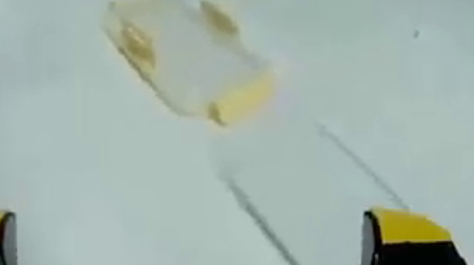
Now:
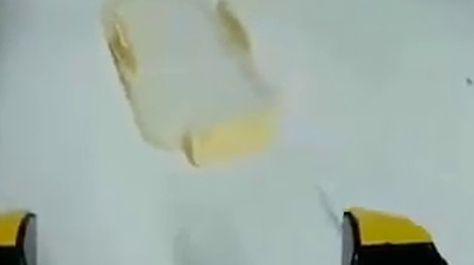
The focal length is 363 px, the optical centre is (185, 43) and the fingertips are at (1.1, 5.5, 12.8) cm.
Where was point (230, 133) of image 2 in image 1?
[241, 97]
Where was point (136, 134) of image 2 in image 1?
[165, 109]
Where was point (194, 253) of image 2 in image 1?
[243, 188]
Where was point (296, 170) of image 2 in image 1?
[300, 116]
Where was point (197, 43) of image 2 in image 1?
[193, 36]
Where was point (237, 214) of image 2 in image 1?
[266, 154]
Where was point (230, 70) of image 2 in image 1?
[226, 52]
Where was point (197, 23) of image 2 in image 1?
[188, 21]
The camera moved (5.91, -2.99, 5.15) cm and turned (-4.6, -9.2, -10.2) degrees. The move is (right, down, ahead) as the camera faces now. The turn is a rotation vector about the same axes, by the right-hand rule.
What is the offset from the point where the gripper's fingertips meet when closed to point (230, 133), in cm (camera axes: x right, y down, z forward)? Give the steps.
In image 1: (241, 97)
Lens distortion: small
With the camera's turn undone = (241, 97) rotated by (4.6, 9.2, 10.2) degrees = (293, 84)
Disparity in x = 293 - 230 = 63 px
Pixels from centre = 293 - 185 = 108 px
Depth = (focal length * move right - pixels from centre * move ahead) / disparity = (363 * 5.91 - 108 * 5.15) / 63 = (2145.33 - 556.2) / 63 = 1589.13 / 63 = 25.2 cm
Right of the camera ≈ 3.2 cm
Down from the camera ≈ 6.4 cm
From the fingertips = (right, down, depth) - fingertips = (3.2, 6.4, 25.2) - (1.1, 5.5, 12.8) = (2.1, 0.9, 12.4) cm
Between the fingers? no
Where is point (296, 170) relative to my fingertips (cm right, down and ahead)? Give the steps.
In image 1: (300, 116)
Lens distortion: large, but it mostly cancels out here
With the camera's turn undone = (300, 116) rotated by (4.6, 9.2, 10.2) degrees = (352, 115)
Disparity in x = 352 - 296 = 56 px
Pixels from centre = 352 - 185 = 167 px
Depth = (focal length * move right - pixels from centre * move ahead) / disparity = (363 * 5.91 - 167 * 5.15) / 56 = (2145.33 - 860.05) / 56 = 1285.28 / 56 = 23.0 cm
Right of the camera ≈ 7.7 cm
Down from the camera ≈ 8.7 cm
From the fingertips = (right, down, depth) - fingertips = (7.7, 8.7, 23.0) - (1.1, 5.5, 12.8) = (6.6, 3.2, 10.2) cm
Between the fingers? no
